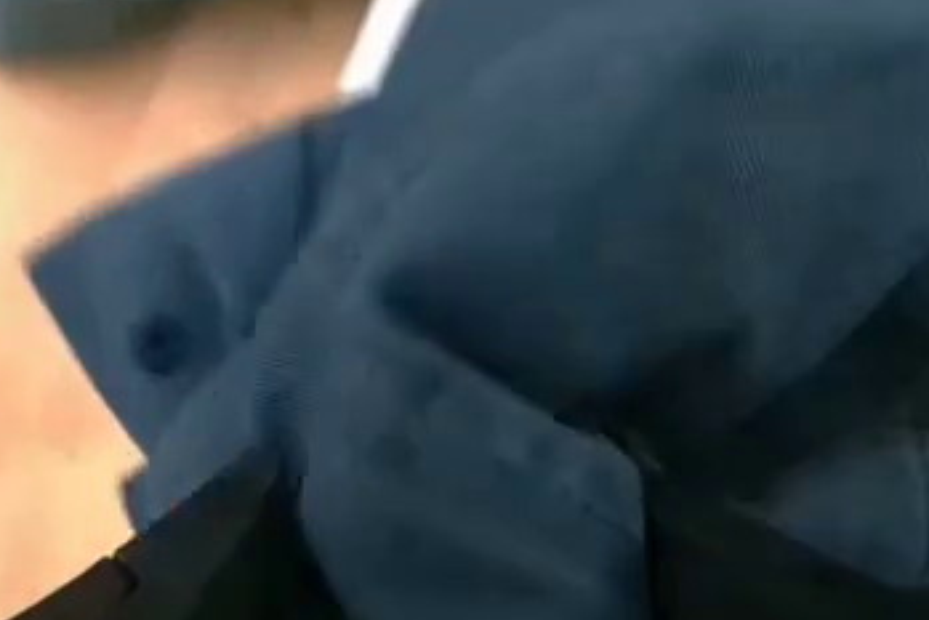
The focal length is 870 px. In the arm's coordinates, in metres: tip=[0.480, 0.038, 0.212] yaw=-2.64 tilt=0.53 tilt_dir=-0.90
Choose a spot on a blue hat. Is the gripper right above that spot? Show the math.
Blue hat: at (767, 184)
Going straight down, the gripper lands at: (427, 475)
Gap right in the picture ≈ 0.038 m
Gap up in the picture ≈ 0.030 m
Picture right, in the arm's axes = (cos(yaw), sin(yaw)) = (cos(-2.64), sin(-2.64)) = (-0.877, -0.481)
Picture up, in the arm's axes = (-sin(yaw), cos(yaw)) = (0.481, -0.877)
Move = gap right * picture right + gap up * picture up = 0.038 * (-0.877, -0.481) + 0.030 * (0.481, -0.877) = (-0.019, -0.045) m
Target = tip + move = (0.480, 0.038) + (-0.019, -0.045) = (0.461, -0.007) m
Length of the move = sqrt((-0.019)^2 + (-0.045)^2) = 0.049 m
Lined up (within 0.02 m)? 0.049 >= 0.02, so no
